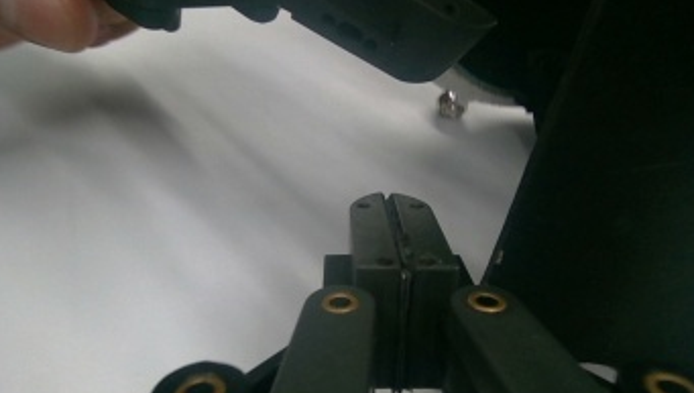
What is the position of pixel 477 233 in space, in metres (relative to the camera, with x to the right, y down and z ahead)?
(0.043, 0.012, 0.147)

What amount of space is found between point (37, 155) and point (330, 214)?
0.120 m

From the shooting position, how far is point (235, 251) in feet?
0.477

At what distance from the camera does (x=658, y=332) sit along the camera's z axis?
0.087m

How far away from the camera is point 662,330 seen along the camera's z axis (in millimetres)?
87

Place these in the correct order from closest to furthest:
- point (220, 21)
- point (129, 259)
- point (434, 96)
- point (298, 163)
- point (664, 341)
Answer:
point (664, 341)
point (129, 259)
point (298, 163)
point (434, 96)
point (220, 21)

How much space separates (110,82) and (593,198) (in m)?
0.198

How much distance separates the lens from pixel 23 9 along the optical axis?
3.47 inches

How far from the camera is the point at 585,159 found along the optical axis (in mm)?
95

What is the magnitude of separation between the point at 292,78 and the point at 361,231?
13.3cm

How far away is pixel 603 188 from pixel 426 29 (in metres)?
0.051

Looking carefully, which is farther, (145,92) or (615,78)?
(145,92)

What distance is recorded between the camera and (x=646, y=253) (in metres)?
0.096

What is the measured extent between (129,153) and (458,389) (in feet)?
0.507

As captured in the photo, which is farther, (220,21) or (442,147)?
(220,21)

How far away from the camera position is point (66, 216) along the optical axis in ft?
0.511

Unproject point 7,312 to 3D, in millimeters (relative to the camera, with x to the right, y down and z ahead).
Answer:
(-104, 36, 134)

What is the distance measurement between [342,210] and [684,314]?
98 millimetres

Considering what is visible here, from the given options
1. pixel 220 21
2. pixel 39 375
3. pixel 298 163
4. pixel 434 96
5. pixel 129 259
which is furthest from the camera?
pixel 220 21

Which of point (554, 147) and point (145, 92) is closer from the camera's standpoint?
point (554, 147)

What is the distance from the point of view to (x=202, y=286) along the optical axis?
138mm

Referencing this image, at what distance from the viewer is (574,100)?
9.4 centimetres

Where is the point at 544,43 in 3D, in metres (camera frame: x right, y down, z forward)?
(0.057, -0.044, 0.128)
